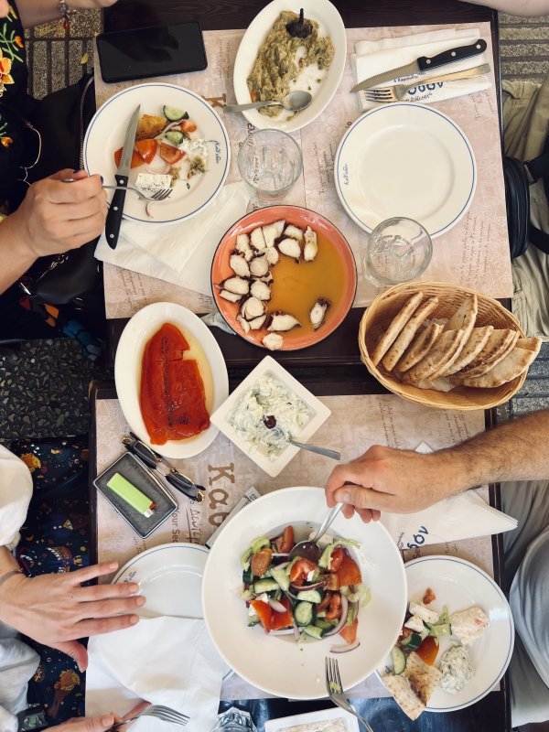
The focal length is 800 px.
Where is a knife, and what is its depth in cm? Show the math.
Location: (122, 181)
Opposite edges: (109, 245), (138, 104)
Apparent size = sqrt((138 - 109)^2 + (245 - 104)^2) = 144 px
True size: about 20.9 cm
Depth = focal length * true size / apparent size = 800 * 20.9 / 144 = 116.1 cm
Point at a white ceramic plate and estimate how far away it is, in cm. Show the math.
Location: (285, 651)
Opposite edges: (206, 564), (396, 635)
Apparent size = sqrt((396 - 206)^2 + (635 - 564)^2) = 203 px
True size: about 28.4 cm
Depth = focal length * true size / apparent size = 800 * 28.4 / 203 = 111.9 cm
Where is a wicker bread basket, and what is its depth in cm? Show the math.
Location: (443, 309)
Opposite edges: (368, 307), (518, 388)
Apparent size = sqrt((518 - 368)^2 + (388 - 307)^2) = 170 px
True size: about 23.4 cm
Depth = focal length * true size / apparent size = 800 * 23.4 / 170 = 110.1 cm
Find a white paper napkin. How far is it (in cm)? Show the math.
Location: (177, 243)
Opposite edges: (97, 258), (245, 212)
Apparent size = sqrt((245 - 97)^2 + (258 - 212)^2) = 155 px
True size: about 22.8 cm
Depth = focal length * true size / apparent size = 800 * 22.8 / 155 = 117.7 cm
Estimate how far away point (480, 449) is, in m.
1.152
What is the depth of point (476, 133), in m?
1.214
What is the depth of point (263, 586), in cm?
111.5
